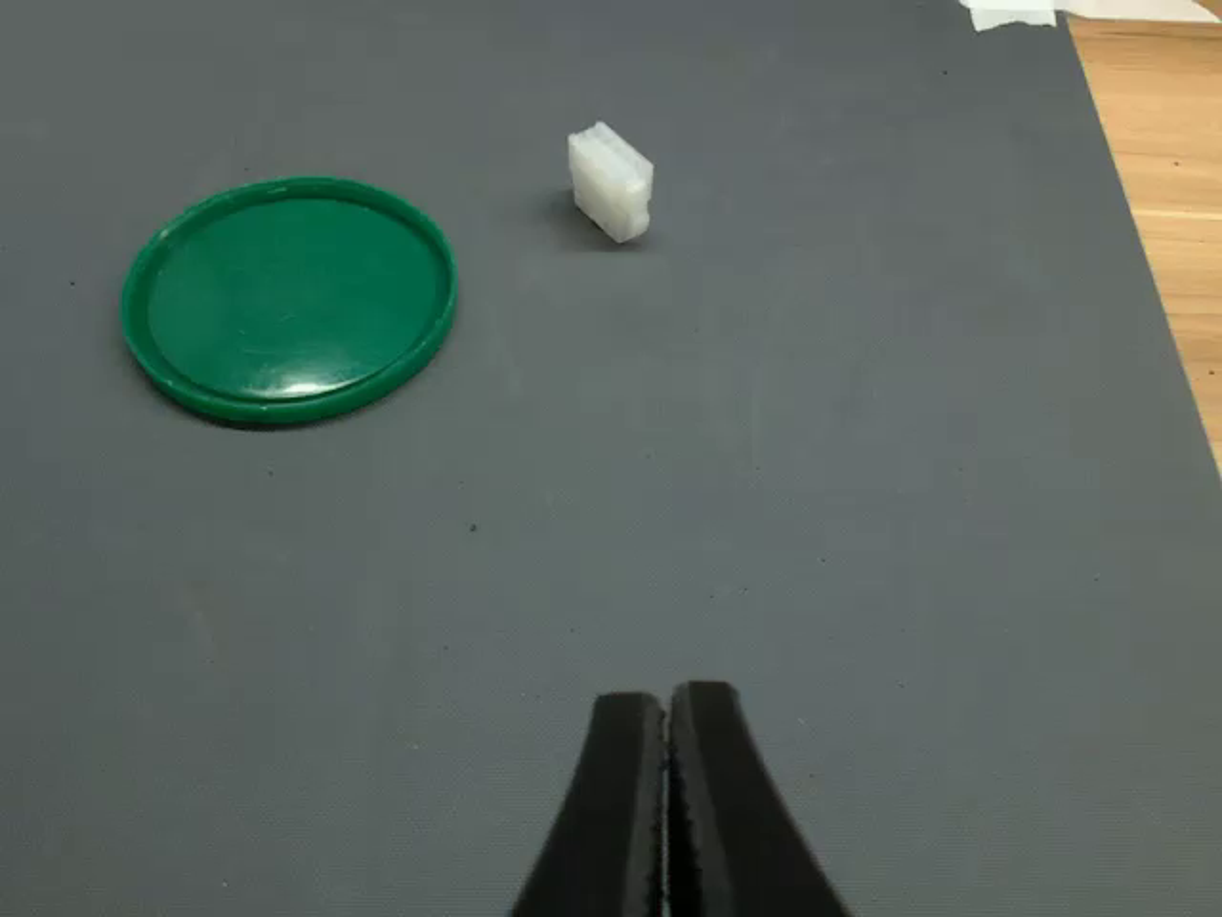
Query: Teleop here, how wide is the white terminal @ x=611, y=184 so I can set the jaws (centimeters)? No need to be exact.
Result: around 3 cm
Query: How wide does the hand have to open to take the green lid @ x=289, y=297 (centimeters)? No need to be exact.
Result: around 9 cm
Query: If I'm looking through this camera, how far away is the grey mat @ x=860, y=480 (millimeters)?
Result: around 290 mm
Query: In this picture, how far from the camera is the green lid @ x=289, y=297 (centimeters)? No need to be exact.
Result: around 32 cm
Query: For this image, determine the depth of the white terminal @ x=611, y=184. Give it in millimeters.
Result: around 325 mm
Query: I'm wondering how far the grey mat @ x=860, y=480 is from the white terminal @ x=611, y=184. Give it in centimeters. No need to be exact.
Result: around 11 cm
